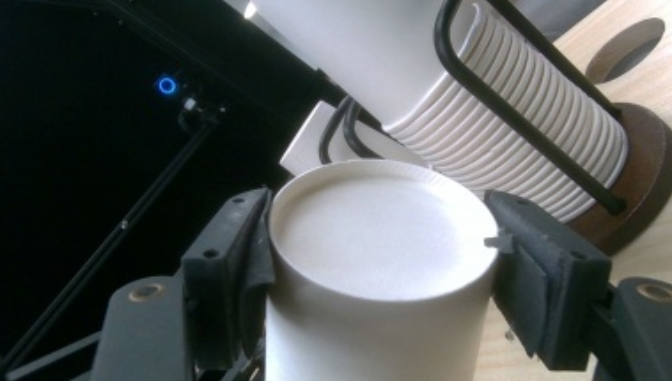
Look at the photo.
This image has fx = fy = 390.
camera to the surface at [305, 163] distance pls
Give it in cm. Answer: 25.4 cm
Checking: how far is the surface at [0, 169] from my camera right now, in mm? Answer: 1084 mm
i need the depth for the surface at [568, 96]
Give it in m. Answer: 0.180 m
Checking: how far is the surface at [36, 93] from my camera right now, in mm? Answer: 1157 mm
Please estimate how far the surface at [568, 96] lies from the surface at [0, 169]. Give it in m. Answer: 1.386 m
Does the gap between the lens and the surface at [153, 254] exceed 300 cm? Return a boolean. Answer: false
